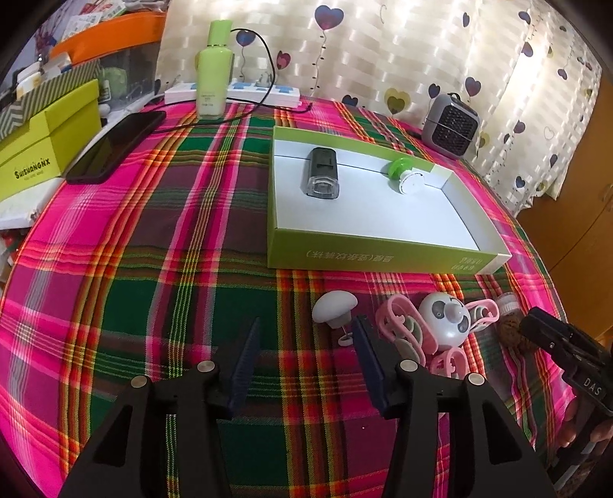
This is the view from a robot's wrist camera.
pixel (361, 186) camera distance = 0.230 metres
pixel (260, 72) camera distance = 0.408 metres
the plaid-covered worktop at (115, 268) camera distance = 0.121 metres
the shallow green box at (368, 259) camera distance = 0.150 metres
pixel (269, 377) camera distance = 0.110 metres
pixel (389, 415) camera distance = 0.064 metres
